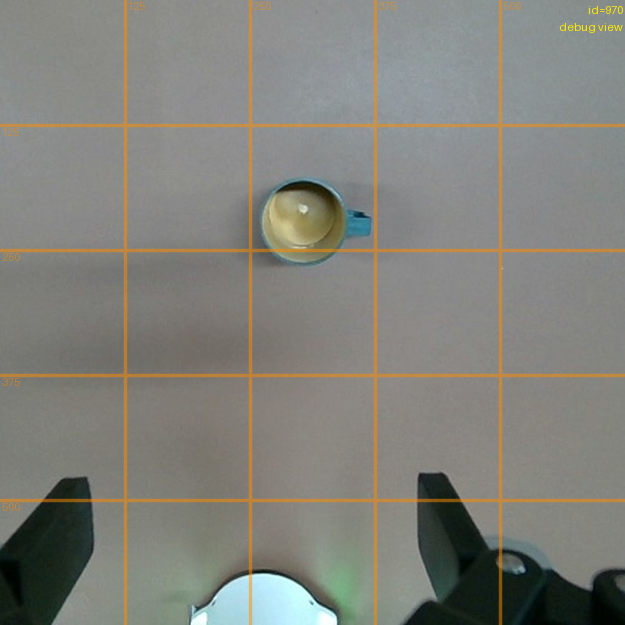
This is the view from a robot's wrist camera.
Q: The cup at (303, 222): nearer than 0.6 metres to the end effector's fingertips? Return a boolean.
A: true
